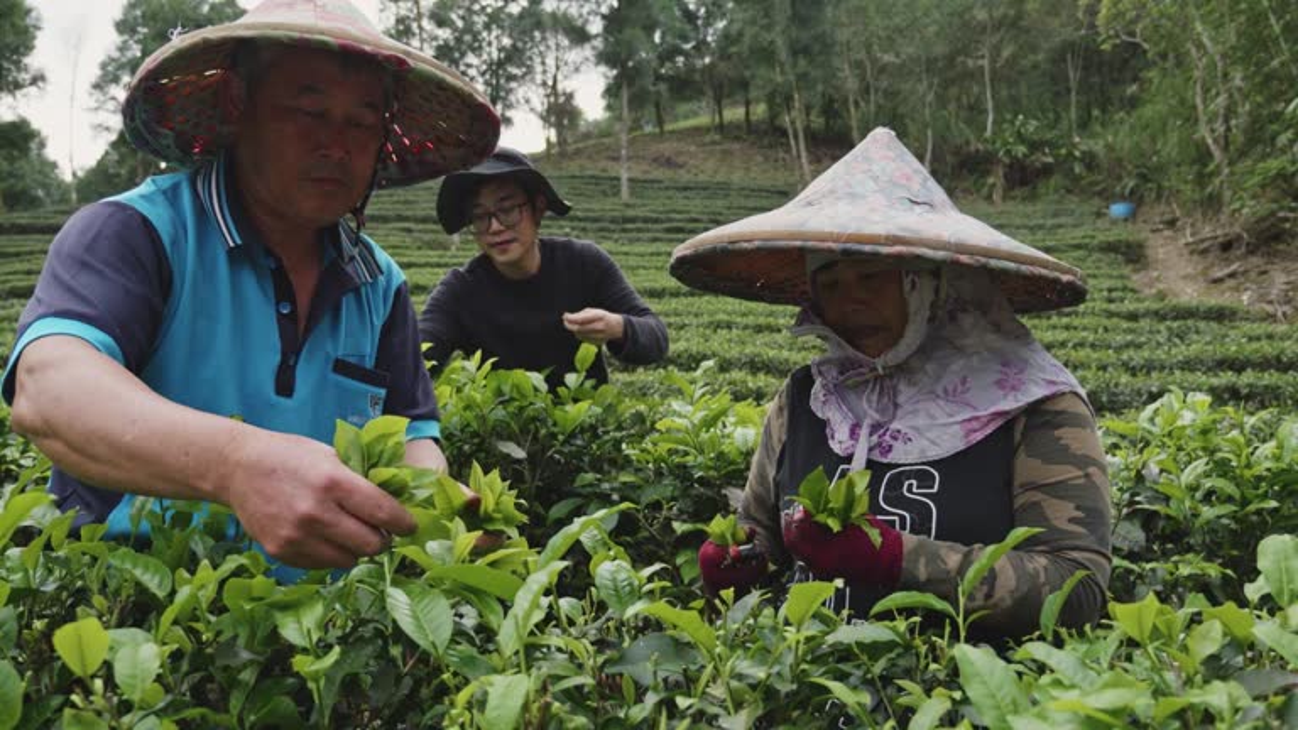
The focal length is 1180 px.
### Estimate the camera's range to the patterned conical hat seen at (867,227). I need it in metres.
1.466 metres.

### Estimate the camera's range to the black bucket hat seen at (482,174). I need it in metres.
2.331 metres.

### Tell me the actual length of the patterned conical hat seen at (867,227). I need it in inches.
20.9 inches.

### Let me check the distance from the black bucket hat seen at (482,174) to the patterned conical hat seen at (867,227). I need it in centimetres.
107.4 centimetres.

